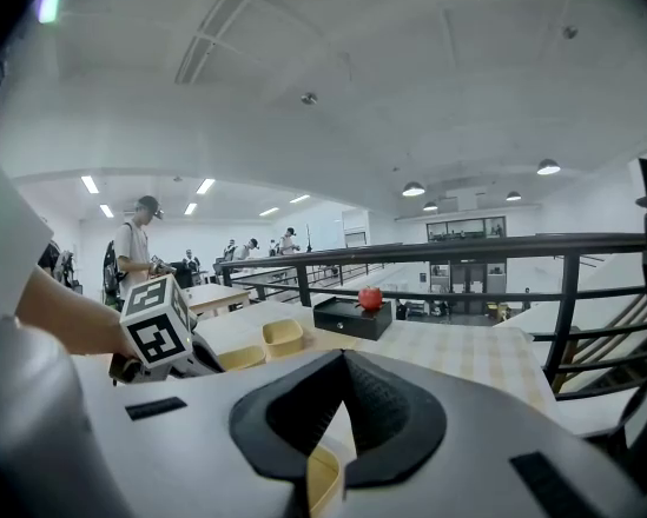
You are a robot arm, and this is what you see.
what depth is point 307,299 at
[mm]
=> 1210 millimetres
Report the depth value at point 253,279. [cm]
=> 257.6 centimetres
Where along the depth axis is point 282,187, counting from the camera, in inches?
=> 116.3 inches
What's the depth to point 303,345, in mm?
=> 500 millimetres
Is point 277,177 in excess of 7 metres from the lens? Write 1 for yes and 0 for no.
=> 0
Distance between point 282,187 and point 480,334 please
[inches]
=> 125.2 inches
